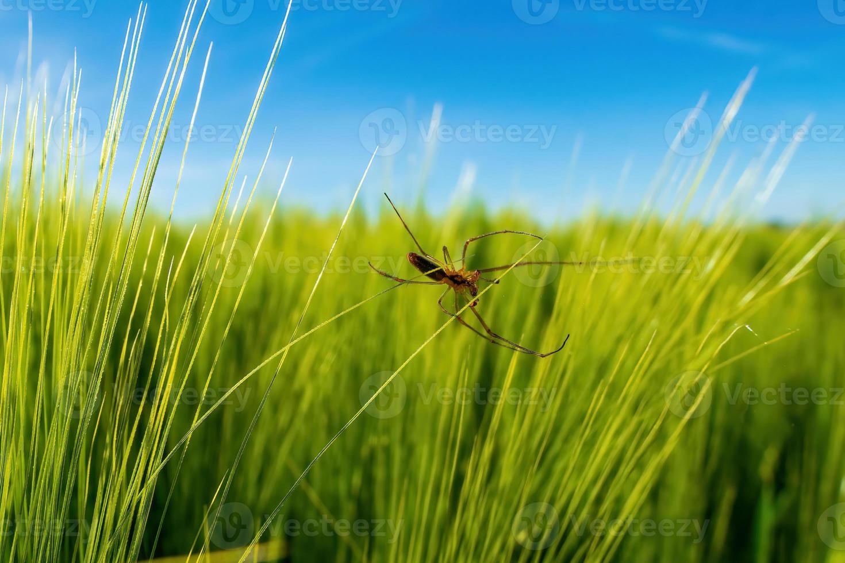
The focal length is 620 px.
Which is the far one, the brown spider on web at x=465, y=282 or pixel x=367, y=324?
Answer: pixel x=367, y=324
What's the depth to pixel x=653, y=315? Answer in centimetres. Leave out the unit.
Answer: 8.9
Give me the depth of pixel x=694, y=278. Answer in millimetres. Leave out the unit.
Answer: 88
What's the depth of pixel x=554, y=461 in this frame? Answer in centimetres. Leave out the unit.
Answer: 9.4
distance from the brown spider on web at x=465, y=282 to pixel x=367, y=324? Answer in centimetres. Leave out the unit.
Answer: 3.9
